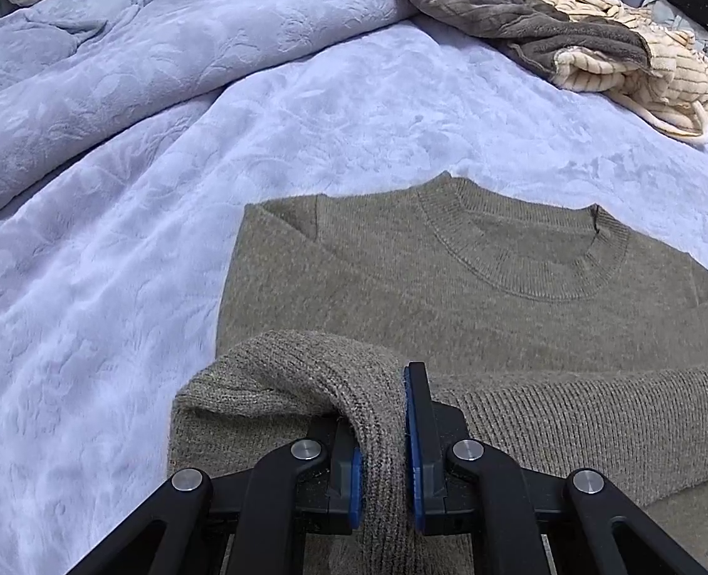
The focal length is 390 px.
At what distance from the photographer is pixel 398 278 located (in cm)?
24.3

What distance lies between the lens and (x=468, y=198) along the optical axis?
27.7cm

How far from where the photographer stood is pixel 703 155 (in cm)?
35.6

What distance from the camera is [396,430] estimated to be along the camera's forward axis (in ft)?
0.29

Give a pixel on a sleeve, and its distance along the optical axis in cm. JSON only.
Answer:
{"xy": [666, 404], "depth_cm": 12.3}

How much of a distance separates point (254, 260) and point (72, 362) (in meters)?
0.14

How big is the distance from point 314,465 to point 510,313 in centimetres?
19.5

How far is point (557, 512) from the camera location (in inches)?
2.33

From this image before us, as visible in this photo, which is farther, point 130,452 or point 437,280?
point 437,280

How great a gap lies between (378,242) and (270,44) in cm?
28.4

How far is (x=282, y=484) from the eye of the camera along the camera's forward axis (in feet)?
0.22

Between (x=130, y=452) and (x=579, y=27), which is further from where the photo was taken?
(x=579, y=27)

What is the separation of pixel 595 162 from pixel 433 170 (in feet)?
0.58

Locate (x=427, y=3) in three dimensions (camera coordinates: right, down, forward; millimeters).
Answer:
(93, -391, 419)

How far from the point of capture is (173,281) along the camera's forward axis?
9.20 inches

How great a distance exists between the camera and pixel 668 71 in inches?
12.45

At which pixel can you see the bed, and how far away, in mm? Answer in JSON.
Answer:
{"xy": [71, 285], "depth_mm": 230}

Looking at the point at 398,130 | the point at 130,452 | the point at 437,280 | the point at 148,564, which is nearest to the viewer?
the point at 148,564

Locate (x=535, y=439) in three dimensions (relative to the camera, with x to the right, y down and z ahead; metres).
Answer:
(0.061, 0.053, 0.114)
